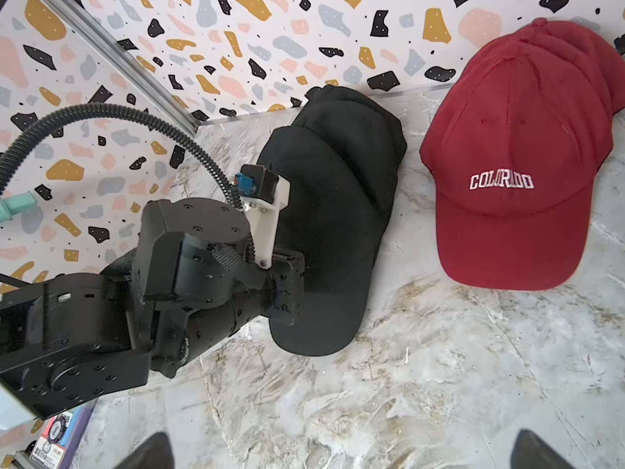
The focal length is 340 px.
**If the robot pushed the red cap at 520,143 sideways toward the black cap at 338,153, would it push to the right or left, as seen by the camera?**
left

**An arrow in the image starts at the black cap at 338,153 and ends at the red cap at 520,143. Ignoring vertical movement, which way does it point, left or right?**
right

